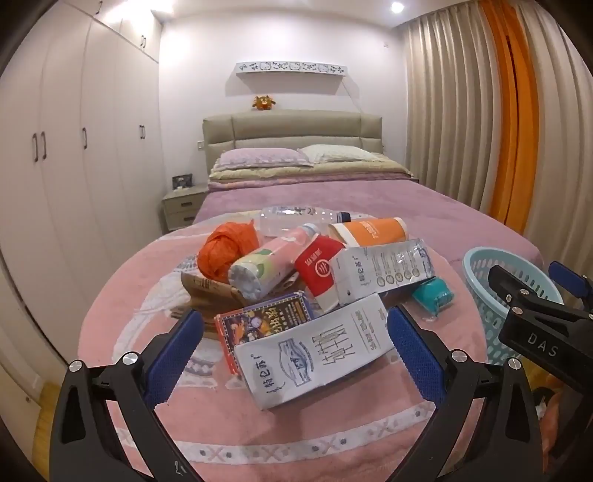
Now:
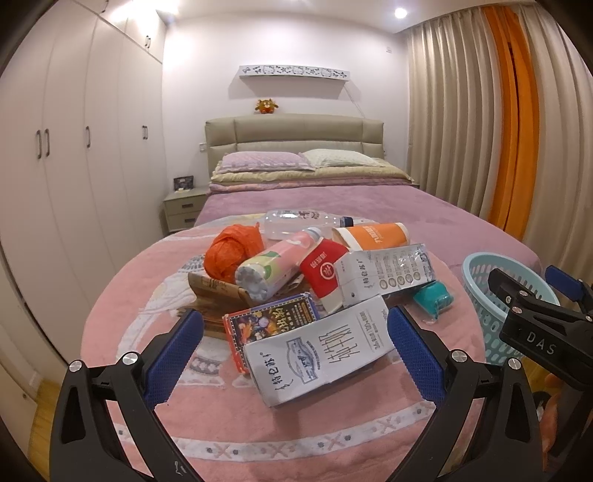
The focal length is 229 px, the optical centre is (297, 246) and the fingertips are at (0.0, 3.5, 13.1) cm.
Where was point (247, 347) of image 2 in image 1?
[238, 349]
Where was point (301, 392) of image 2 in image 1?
[294, 395]
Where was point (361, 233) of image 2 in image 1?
[359, 229]
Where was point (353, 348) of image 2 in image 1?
[348, 349]
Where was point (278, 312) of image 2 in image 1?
[271, 311]
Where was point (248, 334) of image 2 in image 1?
[241, 334]
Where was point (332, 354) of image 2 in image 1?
[326, 355]
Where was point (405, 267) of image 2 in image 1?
[403, 263]
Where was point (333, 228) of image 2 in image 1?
[329, 224]
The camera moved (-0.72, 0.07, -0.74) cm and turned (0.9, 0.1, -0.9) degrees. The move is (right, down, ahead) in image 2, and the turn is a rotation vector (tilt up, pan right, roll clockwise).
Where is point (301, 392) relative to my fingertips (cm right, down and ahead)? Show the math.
In image 1: (294, 395)
Lens distortion: too large to triangulate
Depth ≈ 14.7 cm
Right of the camera ≈ 0.3 cm
Down from the camera ≈ 11.0 cm
From the fingertips = (right, down, depth) - fingertips = (0.3, 11.0, 14.7) - (0.0, 3.5, 13.1) = (0.3, 7.5, 1.6) cm
Between the fingers? no
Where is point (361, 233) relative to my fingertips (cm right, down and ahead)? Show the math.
In image 1: (359, 229)
Lens distortion: small
With the camera's turn undone = (359, 229) rotated by (-0.9, -0.1, 0.9) degrees = (359, 234)
Disparity in x = 359 - 361 = -2 px, too small to triangulate
Depth ≈ 33.7 cm
Right of the camera ≈ 9.8 cm
Down from the camera ≈ -1.9 cm
From the fingertips = (right, down, depth) - fingertips = (9.8, -1.9, 33.7) - (0.0, 3.5, 13.1) = (9.8, -5.4, 20.6) cm
Between the fingers? no
